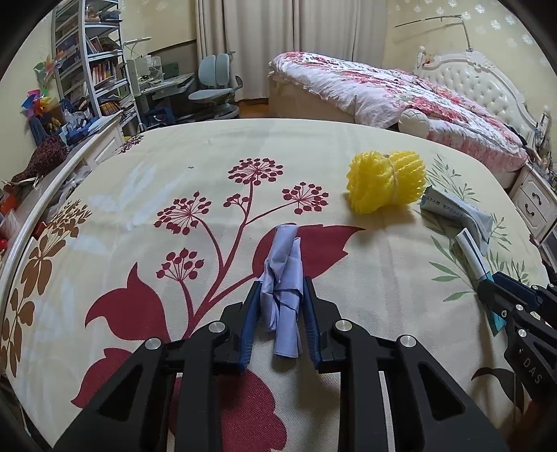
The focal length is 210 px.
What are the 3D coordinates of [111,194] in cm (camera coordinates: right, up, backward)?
(-20.7, 4.8, -20.1)

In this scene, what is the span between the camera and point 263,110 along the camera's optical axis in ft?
7.114

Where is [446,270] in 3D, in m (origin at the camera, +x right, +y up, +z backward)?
(0.130, -0.029, -0.128)

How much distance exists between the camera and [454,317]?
0.103 meters

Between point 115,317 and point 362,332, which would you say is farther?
point 115,317

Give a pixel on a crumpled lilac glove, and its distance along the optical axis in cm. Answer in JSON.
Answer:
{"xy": [283, 278], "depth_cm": 10.8}

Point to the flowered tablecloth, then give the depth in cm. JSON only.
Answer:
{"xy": [195, 167], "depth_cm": 22.3}

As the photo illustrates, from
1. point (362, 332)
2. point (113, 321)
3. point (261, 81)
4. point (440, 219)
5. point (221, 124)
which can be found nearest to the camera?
point (362, 332)

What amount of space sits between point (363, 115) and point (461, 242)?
0.540m

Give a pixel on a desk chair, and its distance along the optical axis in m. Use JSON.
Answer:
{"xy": [216, 87], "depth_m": 1.819}

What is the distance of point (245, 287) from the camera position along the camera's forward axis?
128mm

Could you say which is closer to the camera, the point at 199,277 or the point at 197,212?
the point at 199,277

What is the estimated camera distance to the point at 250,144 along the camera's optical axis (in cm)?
25.5

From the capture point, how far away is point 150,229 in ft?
0.528

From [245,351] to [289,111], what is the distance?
162.6 centimetres

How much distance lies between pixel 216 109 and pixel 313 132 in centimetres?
221.3

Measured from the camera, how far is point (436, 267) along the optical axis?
13.0 cm

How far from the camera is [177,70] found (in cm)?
175.9

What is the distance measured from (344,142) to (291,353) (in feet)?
0.839

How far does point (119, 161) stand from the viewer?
263 millimetres
